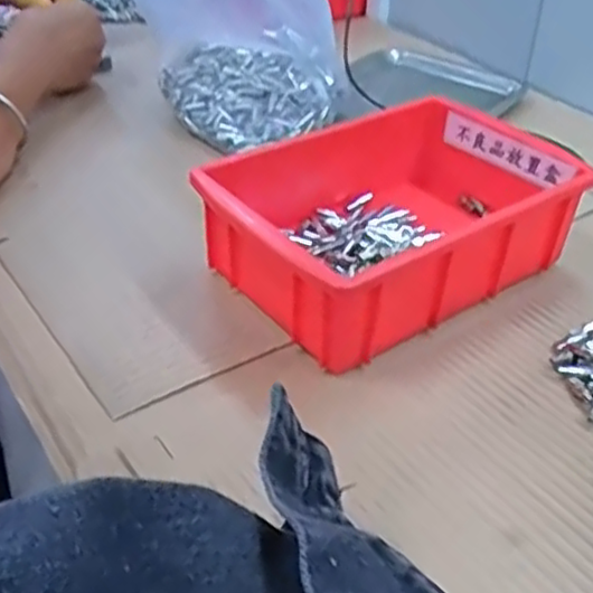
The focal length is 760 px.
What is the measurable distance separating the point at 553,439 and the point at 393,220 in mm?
174

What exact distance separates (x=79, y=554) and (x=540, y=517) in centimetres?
20.1

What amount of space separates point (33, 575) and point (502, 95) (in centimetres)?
57.9

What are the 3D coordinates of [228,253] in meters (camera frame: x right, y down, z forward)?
(-0.038, -0.024, 0.423)

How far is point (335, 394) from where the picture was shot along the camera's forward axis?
0.373 metres

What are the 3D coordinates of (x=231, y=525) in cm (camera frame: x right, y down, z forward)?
(-1.8, 6.3, 21.2)

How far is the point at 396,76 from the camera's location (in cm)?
68.8

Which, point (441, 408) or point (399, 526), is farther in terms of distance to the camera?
point (441, 408)

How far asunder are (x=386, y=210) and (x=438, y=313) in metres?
0.104

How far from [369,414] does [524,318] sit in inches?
4.54

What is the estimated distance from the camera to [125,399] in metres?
0.367

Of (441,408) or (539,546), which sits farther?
(441,408)

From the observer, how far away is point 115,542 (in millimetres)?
204

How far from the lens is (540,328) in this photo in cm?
41.3

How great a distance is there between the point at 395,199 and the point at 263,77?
0.153 m

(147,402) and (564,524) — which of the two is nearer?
(564,524)

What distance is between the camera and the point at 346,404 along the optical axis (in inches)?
14.47

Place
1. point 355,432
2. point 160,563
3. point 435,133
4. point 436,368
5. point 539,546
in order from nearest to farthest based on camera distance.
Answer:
point 160,563 → point 539,546 → point 355,432 → point 436,368 → point 435,133

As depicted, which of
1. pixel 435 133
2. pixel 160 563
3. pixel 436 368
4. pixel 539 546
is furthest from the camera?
pixel 435 133

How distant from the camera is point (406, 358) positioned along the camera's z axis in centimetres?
39.8

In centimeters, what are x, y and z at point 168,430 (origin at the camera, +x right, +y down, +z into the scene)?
(-6.0, 6.3, 35.8)

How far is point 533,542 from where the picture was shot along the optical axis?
12.08 inches

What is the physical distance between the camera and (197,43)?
601mm
